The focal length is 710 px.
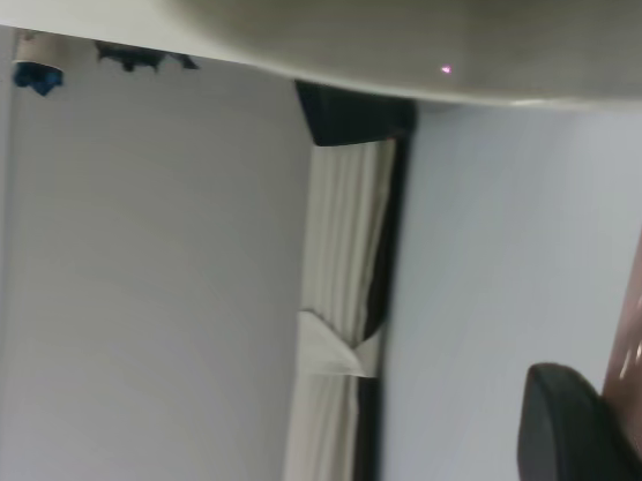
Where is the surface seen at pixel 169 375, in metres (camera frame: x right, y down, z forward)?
(-0.311, 0.278, 1.456)

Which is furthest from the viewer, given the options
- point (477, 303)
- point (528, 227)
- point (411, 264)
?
point (411, 264)

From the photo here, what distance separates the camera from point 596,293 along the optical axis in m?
0.63

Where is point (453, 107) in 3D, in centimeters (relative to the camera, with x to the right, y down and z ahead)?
(18.5, -18.6, 99.1)

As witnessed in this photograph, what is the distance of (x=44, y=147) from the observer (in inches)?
55.61

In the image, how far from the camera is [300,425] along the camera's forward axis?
128.1 centimetres

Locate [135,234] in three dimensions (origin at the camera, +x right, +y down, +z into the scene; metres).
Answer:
(-0.373, -0.011, 1.442)

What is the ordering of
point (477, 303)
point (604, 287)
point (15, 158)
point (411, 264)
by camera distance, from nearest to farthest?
point (604, 287)
point (477, 303)
point (411, 264)
point (15, 158)

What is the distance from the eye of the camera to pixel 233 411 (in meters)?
1.48

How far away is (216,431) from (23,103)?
76.0 centimetres

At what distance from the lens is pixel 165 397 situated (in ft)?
4.78

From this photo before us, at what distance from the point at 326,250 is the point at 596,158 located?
68.5cm

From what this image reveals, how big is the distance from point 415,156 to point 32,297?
0.81m

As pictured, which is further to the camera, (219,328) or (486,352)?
(219,328)

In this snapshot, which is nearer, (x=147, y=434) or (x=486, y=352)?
(x=486, y=352)

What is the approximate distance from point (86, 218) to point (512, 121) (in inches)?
36.36

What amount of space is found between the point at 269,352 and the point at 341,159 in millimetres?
464

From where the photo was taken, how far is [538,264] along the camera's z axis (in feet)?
2.40

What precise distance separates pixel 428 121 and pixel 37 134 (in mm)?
789

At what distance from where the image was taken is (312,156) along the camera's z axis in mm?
1496

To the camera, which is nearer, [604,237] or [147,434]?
[604,237]

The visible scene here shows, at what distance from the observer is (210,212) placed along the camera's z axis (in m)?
1.47

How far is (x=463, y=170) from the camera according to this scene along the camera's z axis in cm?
94.0
